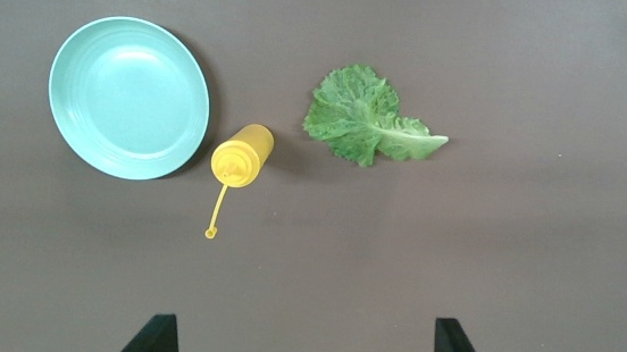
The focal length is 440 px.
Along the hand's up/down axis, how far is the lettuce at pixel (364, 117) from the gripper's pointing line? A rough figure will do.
up 77 millimetres
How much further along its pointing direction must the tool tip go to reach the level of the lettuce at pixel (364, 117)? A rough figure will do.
388 millimetres
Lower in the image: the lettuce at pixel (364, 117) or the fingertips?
the fingertips
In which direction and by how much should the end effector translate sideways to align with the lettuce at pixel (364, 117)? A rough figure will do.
right 45 millimetres
